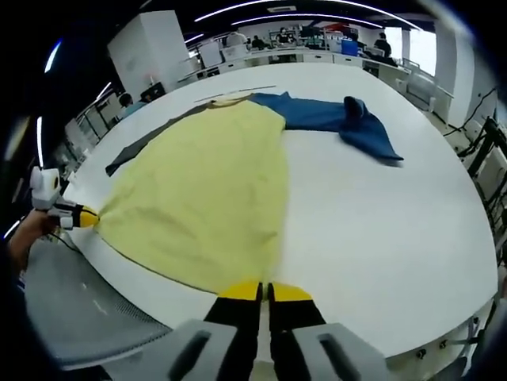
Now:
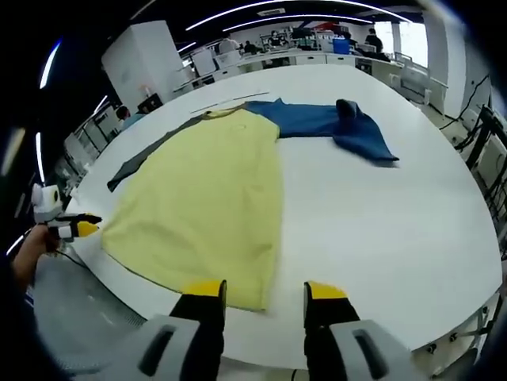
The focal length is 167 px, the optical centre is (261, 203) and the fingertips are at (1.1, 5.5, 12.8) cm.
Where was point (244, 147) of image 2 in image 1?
[249, 136]
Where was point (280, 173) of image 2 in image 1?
[285, 164]
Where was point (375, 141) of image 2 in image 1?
[380, 139]
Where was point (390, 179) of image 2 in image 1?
[394, 179]
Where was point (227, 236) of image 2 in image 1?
[229, 225]
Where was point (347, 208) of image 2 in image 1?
[351, 203]
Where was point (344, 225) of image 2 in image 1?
[348, 220]
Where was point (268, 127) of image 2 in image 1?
[274, 119]
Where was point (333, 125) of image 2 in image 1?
[339, 121]
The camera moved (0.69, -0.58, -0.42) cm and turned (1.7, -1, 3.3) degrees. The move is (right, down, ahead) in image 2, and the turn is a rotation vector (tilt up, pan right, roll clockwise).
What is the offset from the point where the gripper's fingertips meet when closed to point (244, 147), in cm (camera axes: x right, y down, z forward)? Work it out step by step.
In image 1: (249, 136)
Lens distortion: small
Without the rotation = (249, 136) rotated by (-1.7, 1, -3.3) degrees = (248, 142)
Parallax in y = 142 - 147 = -5 px, too small to triangulate
Estimated depth ≈ 25.1 cm
Right of the camera ≈ -2.7 cm
Down from the camera ≈ -8.9 cm
Offset = (right, down, depth) - fingertips = (-2.7, -8.9, 25.1) - (1.1, 5.5, 12.8) = (-3.8, -14.4, 12.3) cm
Would closing now pinch that exact spot? no
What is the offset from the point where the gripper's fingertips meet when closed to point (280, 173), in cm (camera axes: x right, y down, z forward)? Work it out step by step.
In image 1: (285, 164)
Lens distortion: small
Without the rotation = (285, 164) rotated by (-1.7, 1, -3.3) degrees = (286, 168)
Parallax in x = 286 - 280 = 6 px, too small to triangulate
Estimated depth ≈ 20.3 cm
Right of the camera = (x - centre x) × depth / focal length = (280 - 261) × 20.3 / 167 = 2.3 cm
Down from the camera = (y - centre y) × depth / focal length = (173 - 203) × 20.3 / 167 = -3.6 cm
Offset = (right, down, depth) - fingertips = (2.3, -3.6, 20.3) - (1.1, 5.5, 12.8) = (1.2, -9.1, 7.5) cm
Would closing now pinch that exact spot? no
